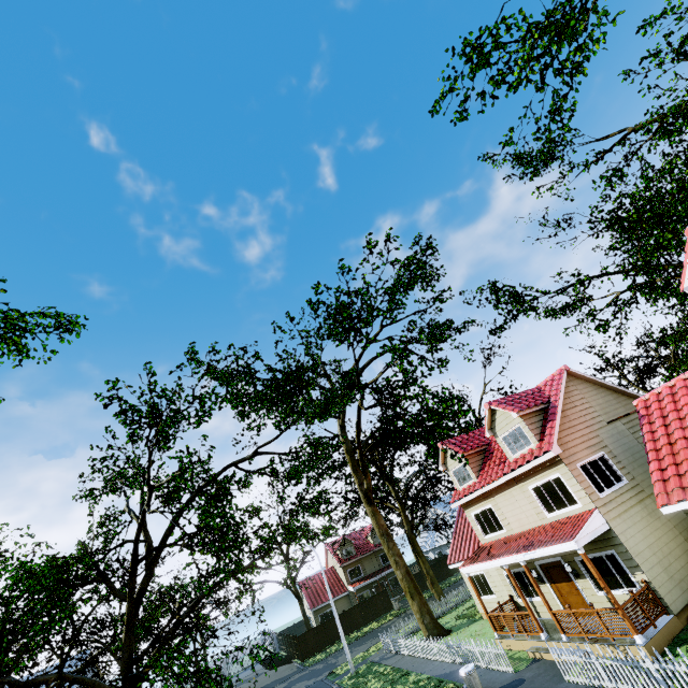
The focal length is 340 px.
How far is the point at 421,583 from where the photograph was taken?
4297 cm

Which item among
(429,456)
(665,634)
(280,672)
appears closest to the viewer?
(665,634)

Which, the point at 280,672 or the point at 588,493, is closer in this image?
the point at 588,493

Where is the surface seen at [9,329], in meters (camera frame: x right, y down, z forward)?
(-14.63, -0.63, 15.03)

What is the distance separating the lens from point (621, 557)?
12.7 meters

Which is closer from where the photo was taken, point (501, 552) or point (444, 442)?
point (501, 552)

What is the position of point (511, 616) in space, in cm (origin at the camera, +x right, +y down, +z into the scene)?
(763, 1245, 1571)

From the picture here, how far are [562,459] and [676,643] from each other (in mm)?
5932

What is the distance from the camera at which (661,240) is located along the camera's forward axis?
1709cm

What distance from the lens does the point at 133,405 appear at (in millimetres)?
9078

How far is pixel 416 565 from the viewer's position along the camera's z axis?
183 feet

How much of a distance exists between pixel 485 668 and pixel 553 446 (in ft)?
34.5

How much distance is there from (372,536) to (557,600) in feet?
125

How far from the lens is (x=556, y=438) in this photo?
14570 millimetres

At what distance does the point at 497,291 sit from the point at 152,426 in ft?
83.0

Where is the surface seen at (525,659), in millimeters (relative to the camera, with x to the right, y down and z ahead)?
(7578, 13199, 14391)

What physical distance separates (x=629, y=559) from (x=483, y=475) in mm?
6795

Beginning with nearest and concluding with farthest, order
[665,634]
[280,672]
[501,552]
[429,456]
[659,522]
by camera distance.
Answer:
[665,634] < [659,522] < [501,552] < [429,456] < [280,672]

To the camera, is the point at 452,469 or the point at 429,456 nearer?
the point at 452,469

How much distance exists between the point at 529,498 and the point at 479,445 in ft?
14.1

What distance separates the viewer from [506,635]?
16250mm

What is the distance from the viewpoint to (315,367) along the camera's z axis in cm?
2950

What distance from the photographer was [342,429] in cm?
3048
